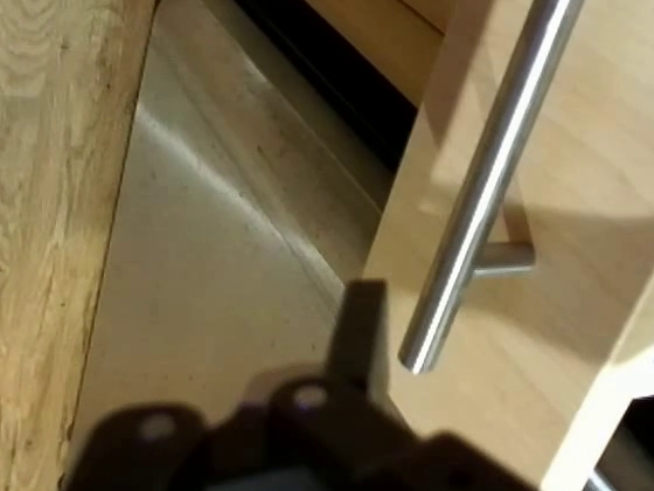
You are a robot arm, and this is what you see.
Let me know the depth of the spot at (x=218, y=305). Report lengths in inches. 29.6 in from the camera.
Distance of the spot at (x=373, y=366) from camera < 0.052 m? No
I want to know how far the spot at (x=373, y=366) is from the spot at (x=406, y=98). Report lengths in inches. About 21.3 in, straight-line.
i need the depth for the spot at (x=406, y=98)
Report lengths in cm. It's 65.1 cm away.
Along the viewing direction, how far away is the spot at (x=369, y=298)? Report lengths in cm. I'd estimate 14.5 cm.
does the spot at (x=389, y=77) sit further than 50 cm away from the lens Yes
